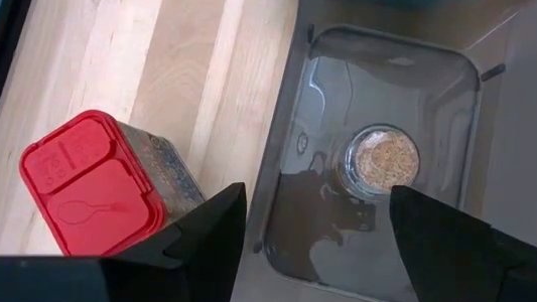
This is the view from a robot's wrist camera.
Input: Scanning the gripper right-to-left across the camera view, does it line up with the red lid before or after crossing where it is now?
Output: after
Input: For the red lid to come late in a sideways sweep across the picture, which side should the sweep start on, right or left?
Output: right
